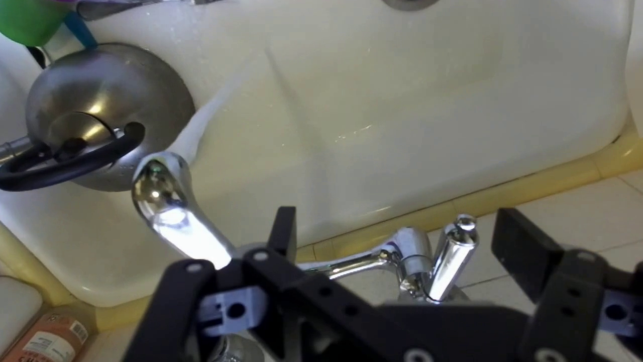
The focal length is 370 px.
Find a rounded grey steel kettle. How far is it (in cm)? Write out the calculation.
Location: (110, 104)
Endpoints: (97, 189), (98, 46)
Size in pixels = sqrt((98 - 97)^2 + (189 - 46)^2) = 143 px
Actual size: about 20.1 cm
Depth = focal length * actual size / size in pixels = 370 * 20.1 / 143 = 52.0 cm
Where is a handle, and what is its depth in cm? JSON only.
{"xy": [18, 179], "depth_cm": 37.1}
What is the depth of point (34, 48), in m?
0.530
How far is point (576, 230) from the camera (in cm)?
38.7
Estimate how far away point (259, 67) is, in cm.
55.7
